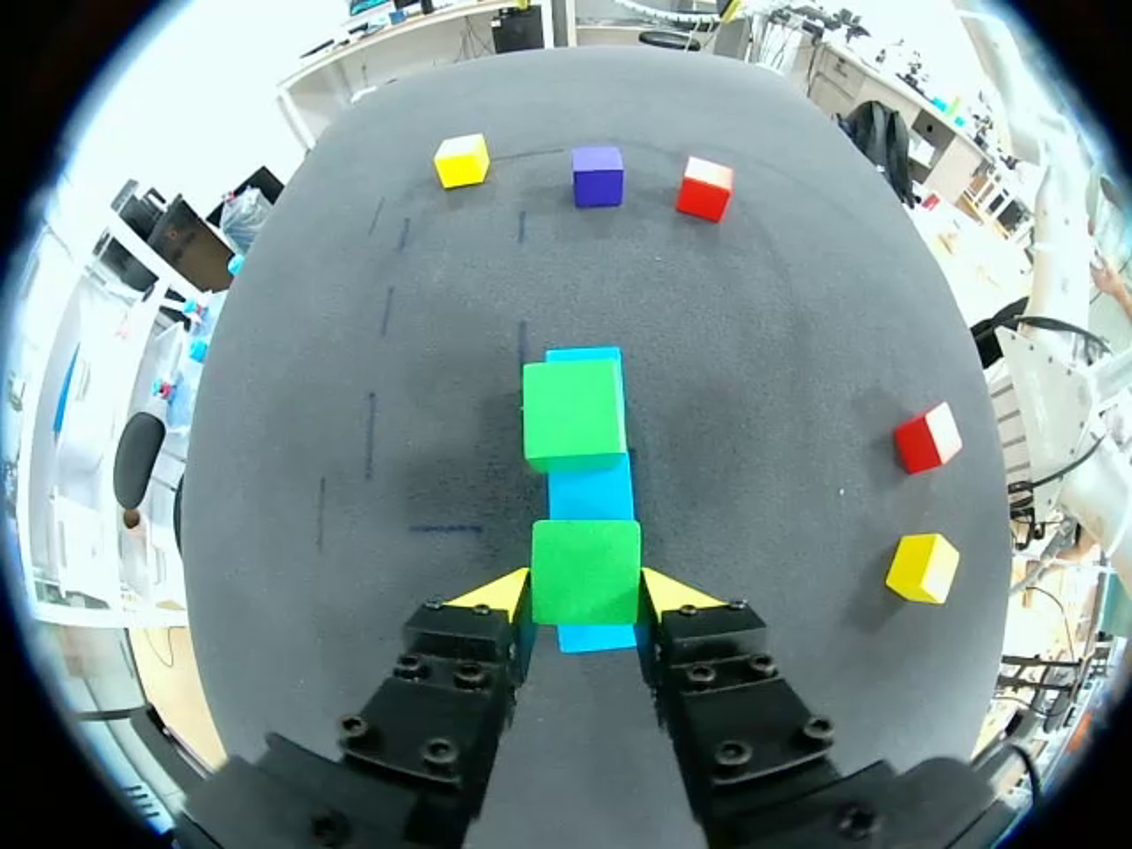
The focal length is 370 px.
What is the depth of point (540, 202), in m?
0.212
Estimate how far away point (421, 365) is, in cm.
18.1
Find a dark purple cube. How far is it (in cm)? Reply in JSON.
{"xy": [598, 168], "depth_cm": 18.0}
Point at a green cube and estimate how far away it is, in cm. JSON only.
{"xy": [588, 558], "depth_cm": 9.2}
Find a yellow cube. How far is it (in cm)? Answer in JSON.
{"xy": [462, 158], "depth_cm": 19.6}
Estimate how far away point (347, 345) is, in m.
0.187
